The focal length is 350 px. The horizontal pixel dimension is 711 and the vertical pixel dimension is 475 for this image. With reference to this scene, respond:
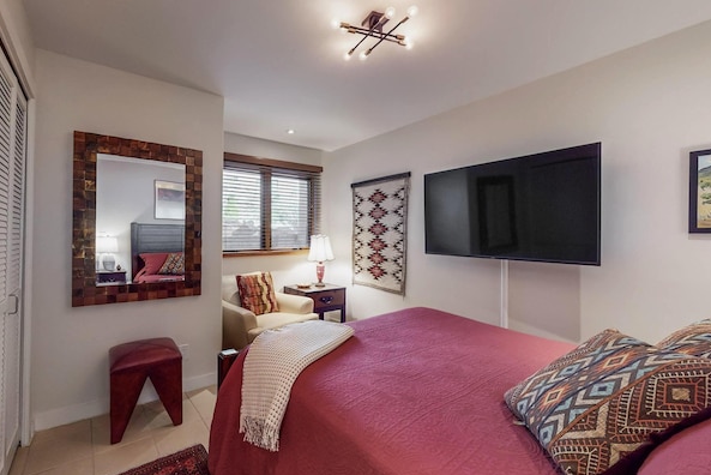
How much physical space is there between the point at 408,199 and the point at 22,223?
9.75 feet

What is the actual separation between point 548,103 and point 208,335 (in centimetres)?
318

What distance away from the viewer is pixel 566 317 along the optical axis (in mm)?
2448

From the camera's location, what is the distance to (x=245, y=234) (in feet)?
13.4

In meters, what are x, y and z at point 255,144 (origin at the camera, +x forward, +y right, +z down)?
(4.08, -1.17, -1.09)

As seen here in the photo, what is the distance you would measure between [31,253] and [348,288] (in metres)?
3.01

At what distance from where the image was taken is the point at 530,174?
2.38 metres

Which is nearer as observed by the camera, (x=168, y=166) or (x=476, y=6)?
(x=476, y=6)

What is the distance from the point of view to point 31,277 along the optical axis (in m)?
2.12

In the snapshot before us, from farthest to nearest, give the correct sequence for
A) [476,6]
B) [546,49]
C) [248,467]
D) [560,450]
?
[546,49] > [476,6] > [248,467] > [560,450]

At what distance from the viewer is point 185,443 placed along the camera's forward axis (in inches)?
82.6

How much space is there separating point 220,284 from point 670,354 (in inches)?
110

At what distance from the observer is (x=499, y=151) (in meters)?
2.85

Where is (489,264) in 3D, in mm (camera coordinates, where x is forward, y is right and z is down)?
(2931, 1129, 227)

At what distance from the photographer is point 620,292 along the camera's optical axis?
2.20 metres

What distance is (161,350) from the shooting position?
228cm

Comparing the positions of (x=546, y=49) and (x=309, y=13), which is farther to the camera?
(x=546, y=49)

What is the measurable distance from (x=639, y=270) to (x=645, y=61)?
125cm

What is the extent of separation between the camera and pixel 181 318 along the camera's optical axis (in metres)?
2.72

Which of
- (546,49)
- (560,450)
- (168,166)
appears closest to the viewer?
(560,450)

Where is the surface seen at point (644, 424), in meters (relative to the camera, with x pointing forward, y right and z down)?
(0.76, 0.63, 0.41)

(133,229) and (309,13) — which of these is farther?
(133,229)

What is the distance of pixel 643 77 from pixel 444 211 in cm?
152
